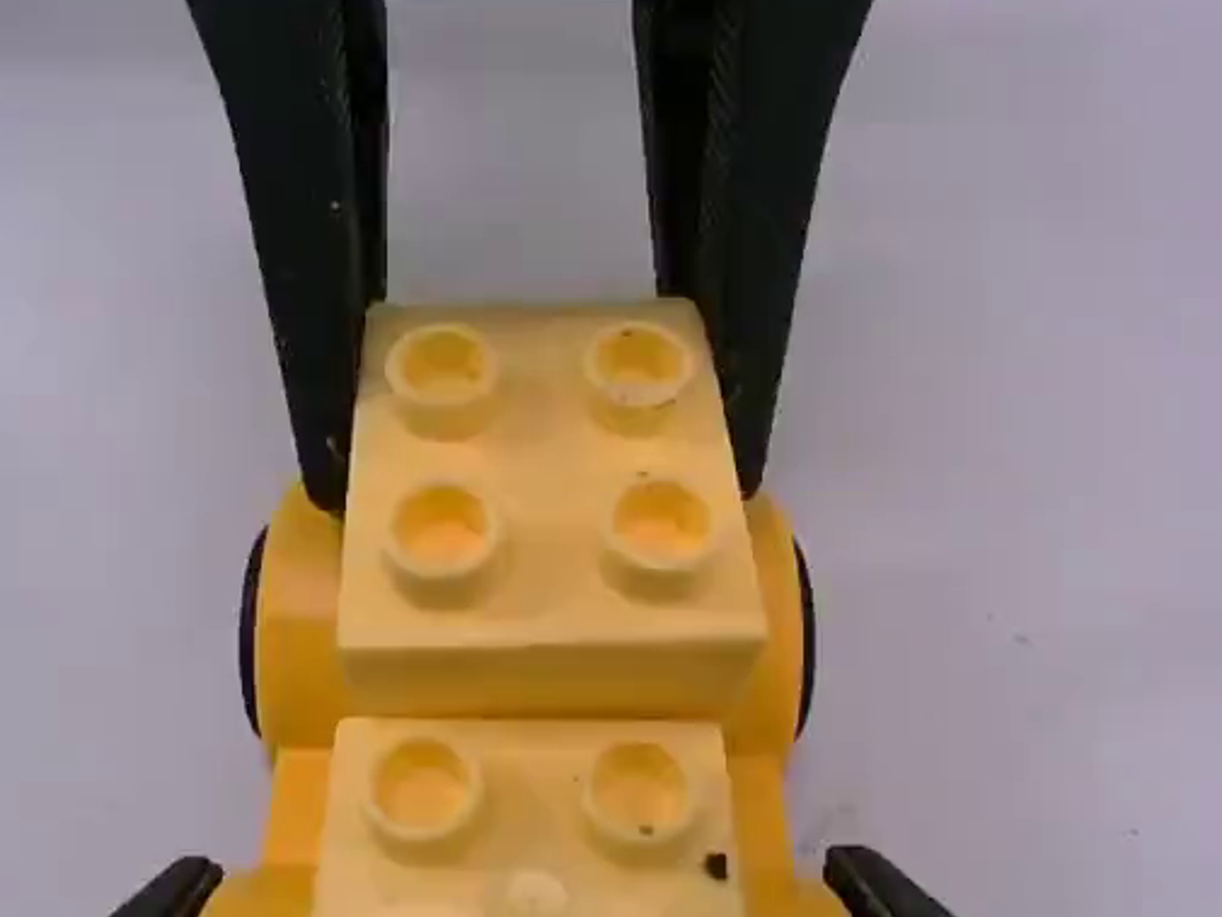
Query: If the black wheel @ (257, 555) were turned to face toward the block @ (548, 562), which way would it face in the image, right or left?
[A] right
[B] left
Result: [A]
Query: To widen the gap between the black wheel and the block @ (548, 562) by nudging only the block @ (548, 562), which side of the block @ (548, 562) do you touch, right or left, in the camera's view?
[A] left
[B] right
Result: [A]
